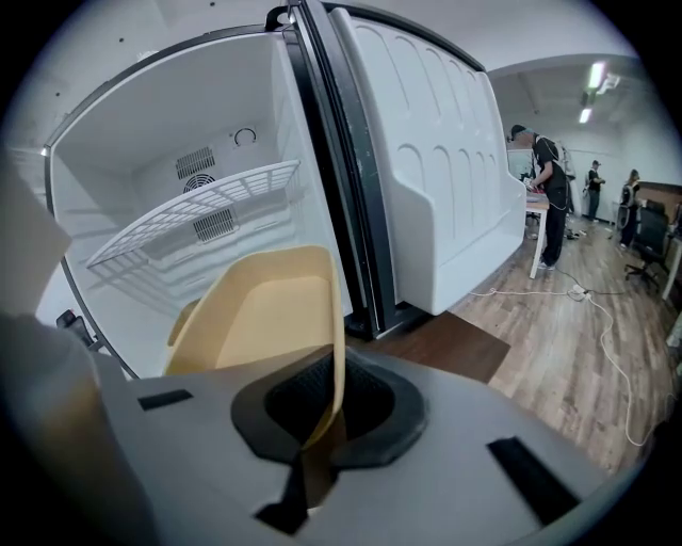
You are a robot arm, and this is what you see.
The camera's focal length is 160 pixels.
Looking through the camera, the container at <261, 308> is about 15.3 centimeters away.
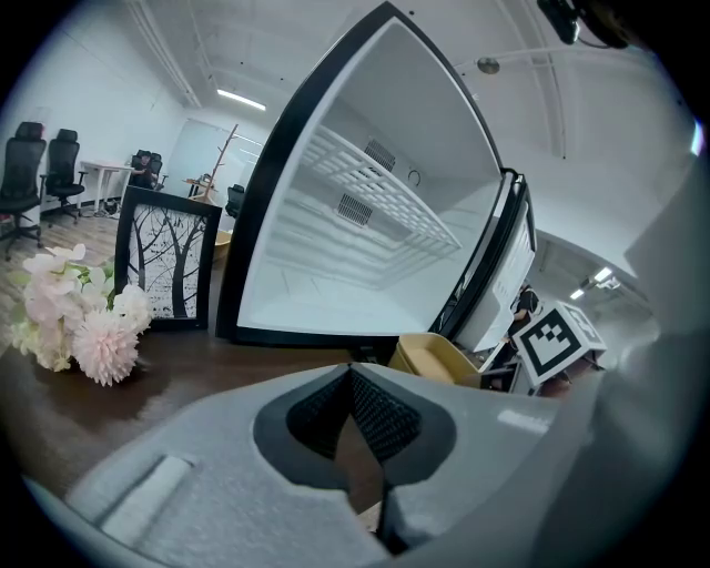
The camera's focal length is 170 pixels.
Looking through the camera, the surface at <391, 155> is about 35.9 centimeters away.
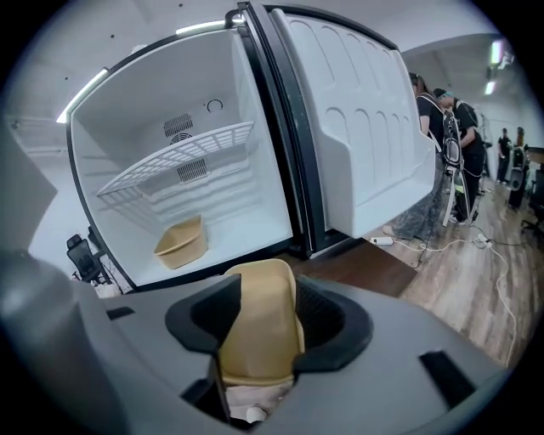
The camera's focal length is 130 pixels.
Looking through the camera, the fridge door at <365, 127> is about 16.5 centimeters away.
